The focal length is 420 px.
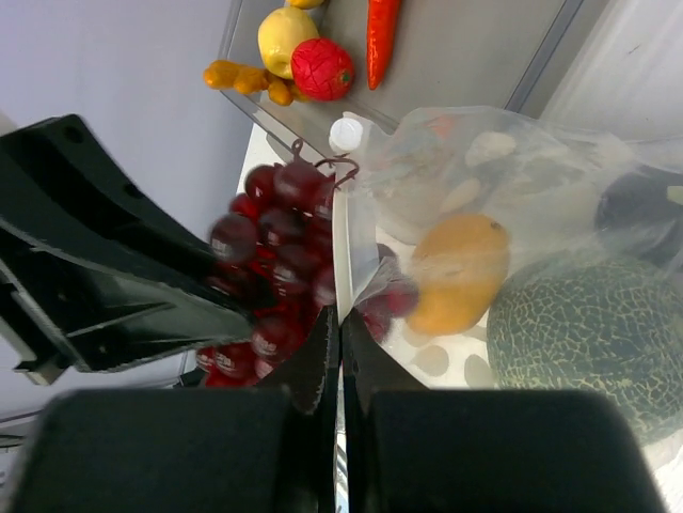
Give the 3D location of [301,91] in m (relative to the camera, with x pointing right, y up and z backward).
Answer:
(-0.050, 0.191, -0.470)

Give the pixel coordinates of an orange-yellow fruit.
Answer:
(460,274)

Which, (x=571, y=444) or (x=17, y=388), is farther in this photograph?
(x=17, y=388)

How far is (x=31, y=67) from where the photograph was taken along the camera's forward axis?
0.482 meters

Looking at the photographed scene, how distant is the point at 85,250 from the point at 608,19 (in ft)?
1.194

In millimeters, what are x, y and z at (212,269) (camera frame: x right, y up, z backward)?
(-58, -4, -181)

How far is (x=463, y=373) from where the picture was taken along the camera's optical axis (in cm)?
25.6

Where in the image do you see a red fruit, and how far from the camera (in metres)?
[321,70], 0.442 metres

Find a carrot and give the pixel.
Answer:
[381,37]

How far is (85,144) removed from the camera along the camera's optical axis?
177 mm

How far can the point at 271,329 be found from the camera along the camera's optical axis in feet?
0.520

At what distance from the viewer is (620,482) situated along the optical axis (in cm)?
3.0

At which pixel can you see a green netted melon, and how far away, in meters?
(598, 332), 0.224 meters

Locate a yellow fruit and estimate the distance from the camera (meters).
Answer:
(283, 37), 0.466 meters

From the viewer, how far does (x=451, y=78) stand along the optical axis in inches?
15.43

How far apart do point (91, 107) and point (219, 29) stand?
20.4 cm

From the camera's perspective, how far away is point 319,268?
0.161 m

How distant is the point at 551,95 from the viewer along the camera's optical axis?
32.8 centimetres

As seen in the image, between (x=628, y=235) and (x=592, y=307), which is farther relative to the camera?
(x=628, y=235)

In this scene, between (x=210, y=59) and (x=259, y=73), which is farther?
(x=210, y=59)

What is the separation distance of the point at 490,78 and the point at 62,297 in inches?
14.09

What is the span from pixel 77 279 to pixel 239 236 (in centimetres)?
7.2
